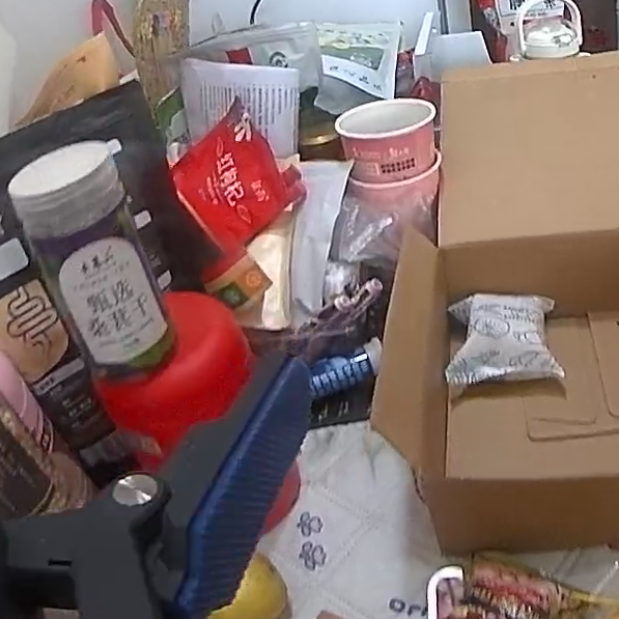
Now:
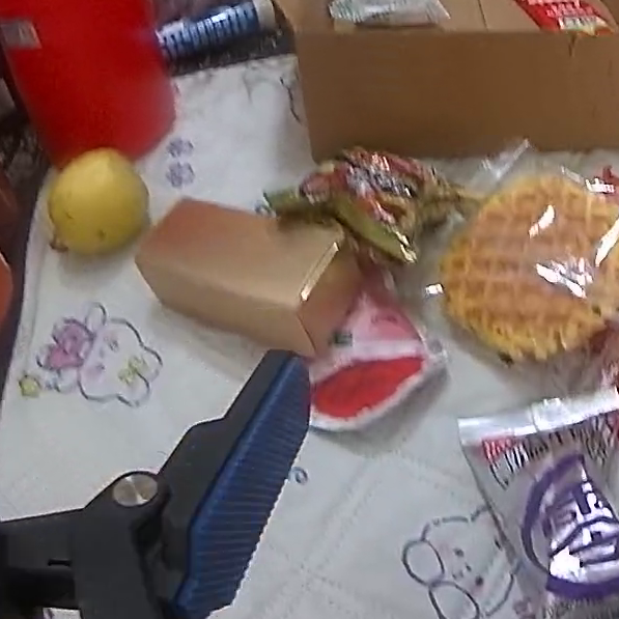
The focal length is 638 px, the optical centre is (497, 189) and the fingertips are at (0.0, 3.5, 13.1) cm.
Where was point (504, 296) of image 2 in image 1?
out of view
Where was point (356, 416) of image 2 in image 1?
out of view
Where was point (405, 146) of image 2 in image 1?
[529, 547]
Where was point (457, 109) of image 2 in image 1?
[578, 523]
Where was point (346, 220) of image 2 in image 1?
out of view
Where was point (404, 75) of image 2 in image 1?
[526, 502]
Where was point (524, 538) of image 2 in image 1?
out of view
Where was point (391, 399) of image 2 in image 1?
out of view
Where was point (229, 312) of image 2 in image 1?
out of view
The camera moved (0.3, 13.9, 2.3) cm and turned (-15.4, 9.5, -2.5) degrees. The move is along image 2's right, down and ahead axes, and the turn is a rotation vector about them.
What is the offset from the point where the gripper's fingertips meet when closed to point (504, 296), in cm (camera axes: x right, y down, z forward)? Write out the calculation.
In image 1: out of view, so can't triangulate
Estimated depth ≈ 26.6 cm
Right of the camera = (x - centre x) · depth / focal length = (504 - 497) · 26.6 / 638 = 0.3 cm
Down from the camera = (y - centre y) · depth / focal length = (296 - 189) · 26.6 / 638 = 4.5 cm
From the fingertips = (right, down, depth) - fingertips = (0.3, 4.5, 26.6) - (0.0, 3.5, 13.1) = (0.3, 1.0, 13.5) cm
Is that point where the fingertips would close? no
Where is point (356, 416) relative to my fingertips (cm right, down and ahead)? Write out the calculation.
In image 1: out of view, so can't triangulate
Estimated depth ≈ 24.2 cm
Right of the camera ≈ -5.7 cm
Down from the camera ≈ 9.2 cm
From the fingertips = (right, down, depth) - fingertips = (-5.7, 9.2, 24.2) - (0.0, 3.5, 13.1) = (-5.7, 5.7, 11.1) cm
Is that point where the fingertips would close? no
